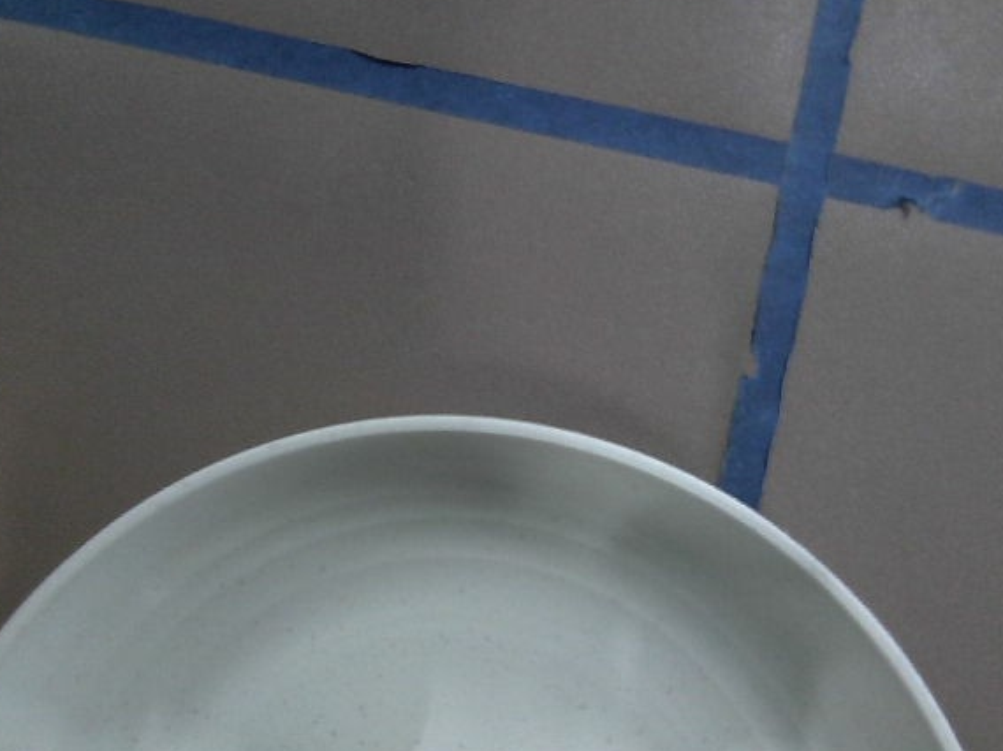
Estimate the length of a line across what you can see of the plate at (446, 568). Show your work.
True span ≈ 15.7 cm
Opposite edges: (6, 624), (880, 624)
Span in the image = 880 - 6 = 874 px
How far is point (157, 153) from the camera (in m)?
0.182
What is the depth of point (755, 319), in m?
0.175
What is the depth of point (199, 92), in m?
0.183
